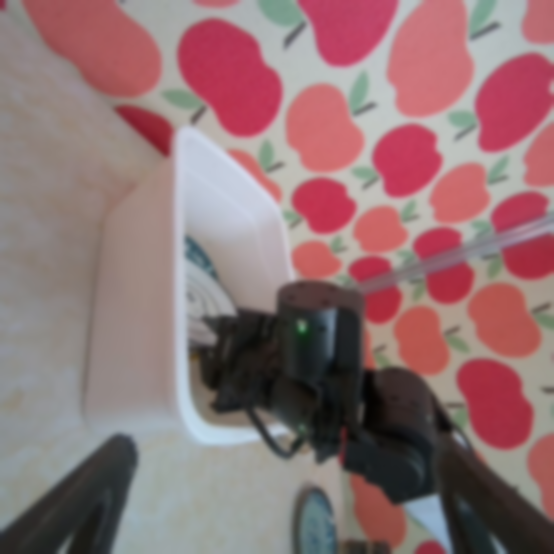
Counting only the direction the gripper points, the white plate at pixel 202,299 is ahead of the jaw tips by 34.9cm.
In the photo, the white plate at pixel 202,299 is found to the left of the gripper.
